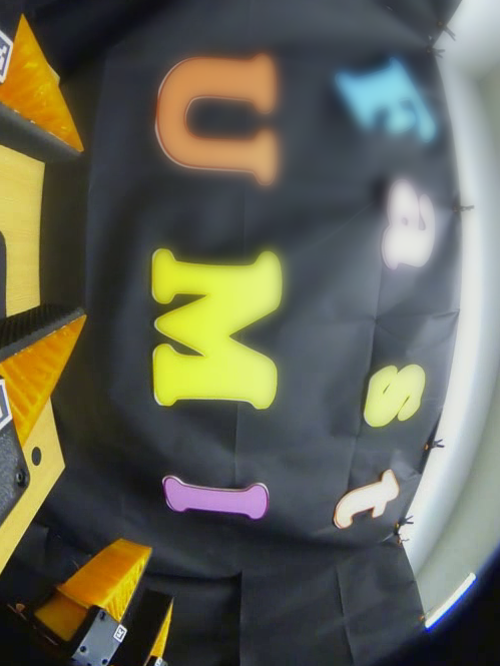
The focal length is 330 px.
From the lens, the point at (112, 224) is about 0.47 m away.
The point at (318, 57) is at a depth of 0.41 m.
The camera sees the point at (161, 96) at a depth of 0.41 m.
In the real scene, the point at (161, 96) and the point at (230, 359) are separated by 0.48 m, point to point.
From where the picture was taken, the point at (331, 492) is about 0.71 m away.
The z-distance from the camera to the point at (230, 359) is 0.56 m.
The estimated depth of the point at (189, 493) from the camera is 0.66 m.
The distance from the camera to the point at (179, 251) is 0.49 m.
